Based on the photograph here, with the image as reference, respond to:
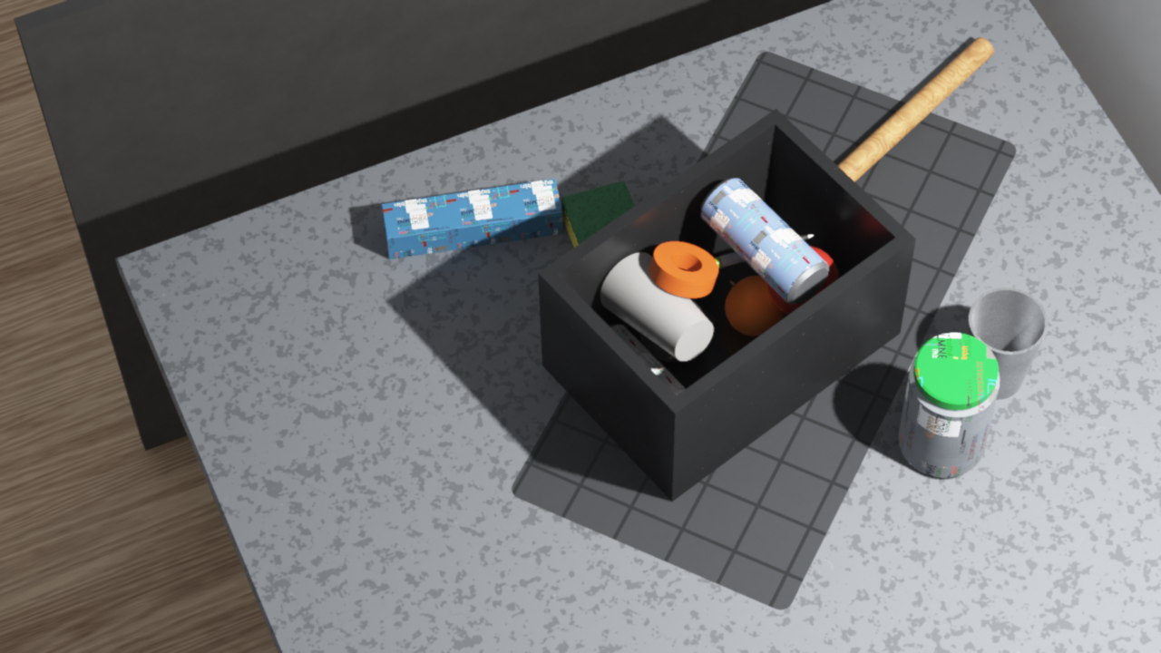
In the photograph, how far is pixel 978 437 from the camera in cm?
258.2

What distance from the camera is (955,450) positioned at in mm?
2586

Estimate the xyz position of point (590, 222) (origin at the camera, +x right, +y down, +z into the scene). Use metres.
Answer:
(0.011, -0.105, 2.760)

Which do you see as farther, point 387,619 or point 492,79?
point 492,79

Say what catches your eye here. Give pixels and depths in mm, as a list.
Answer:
- jar (949, 405): 2523 mm
- can (764, 240): 2592 mm

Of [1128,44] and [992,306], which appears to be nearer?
[992,306]

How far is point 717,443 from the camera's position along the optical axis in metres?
2.604

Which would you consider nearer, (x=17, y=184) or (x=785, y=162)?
(x=785, y=162)

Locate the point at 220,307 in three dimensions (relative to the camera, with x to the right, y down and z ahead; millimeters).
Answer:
(-364, -20, 2752)

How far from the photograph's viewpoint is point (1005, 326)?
267.0 cm

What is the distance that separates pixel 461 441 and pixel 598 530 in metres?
0.167

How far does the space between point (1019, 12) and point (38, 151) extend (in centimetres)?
148.4

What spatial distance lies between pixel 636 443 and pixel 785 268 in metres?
0.222

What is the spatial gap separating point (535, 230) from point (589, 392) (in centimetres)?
22.0

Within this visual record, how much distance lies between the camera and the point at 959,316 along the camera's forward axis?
8.976ft

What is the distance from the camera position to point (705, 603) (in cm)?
257.0

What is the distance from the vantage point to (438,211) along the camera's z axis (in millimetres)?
2764

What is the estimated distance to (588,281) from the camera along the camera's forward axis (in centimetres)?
261.9
